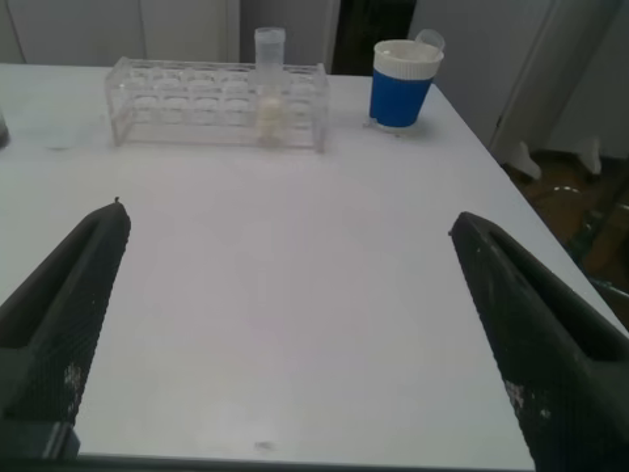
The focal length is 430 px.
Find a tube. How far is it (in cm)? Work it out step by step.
Position in the image: (269, 91)
Edge pixels: (269, 28), (269, 146)
Size in pixels = 146 - 28 = 118 px
Actual size ≈ 12.3 cm
Depth = focal length · actual size / size in pixels = 430 · 12.3 / 118 = 44.8 cm
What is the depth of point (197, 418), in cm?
25.0
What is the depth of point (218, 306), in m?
0.312
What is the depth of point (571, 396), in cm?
7.4
